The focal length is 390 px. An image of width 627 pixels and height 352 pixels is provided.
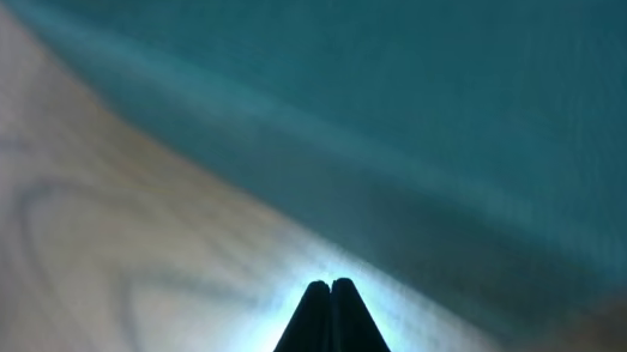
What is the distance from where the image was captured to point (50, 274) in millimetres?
231

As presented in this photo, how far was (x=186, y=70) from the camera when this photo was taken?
0.275ft

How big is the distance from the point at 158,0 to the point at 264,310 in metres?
0.122

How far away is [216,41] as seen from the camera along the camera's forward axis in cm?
8.1

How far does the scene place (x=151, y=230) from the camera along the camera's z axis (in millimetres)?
199

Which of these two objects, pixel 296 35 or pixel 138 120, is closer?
pixel 296 35

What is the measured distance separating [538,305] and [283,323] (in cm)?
9.3

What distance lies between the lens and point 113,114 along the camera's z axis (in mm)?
226

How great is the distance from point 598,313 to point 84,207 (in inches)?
9.65

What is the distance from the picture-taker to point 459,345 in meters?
0.127

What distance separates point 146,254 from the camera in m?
0.198

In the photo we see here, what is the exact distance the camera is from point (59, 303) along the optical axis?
22.4 centimetres

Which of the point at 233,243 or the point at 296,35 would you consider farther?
the point at 233,243

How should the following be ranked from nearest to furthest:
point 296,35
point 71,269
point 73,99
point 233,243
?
1. point 296,35
2. point 233,243
3. point 71,269
4. point 73,99

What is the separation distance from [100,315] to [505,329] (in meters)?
0.195

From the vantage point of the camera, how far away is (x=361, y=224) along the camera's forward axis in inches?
5.84

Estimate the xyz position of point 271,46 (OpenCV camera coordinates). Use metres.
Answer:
(-0.008, -0.025, 0.074)

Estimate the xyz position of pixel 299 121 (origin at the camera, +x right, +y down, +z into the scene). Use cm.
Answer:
(-0.2, -1.0, 6.9)

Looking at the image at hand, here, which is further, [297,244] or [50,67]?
[50,67]

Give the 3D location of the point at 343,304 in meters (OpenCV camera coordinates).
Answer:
(0.006, 0.027, 0.081)

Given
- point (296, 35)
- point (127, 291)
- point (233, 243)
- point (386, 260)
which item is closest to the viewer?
point (296, 35)

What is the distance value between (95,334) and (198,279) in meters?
0.076
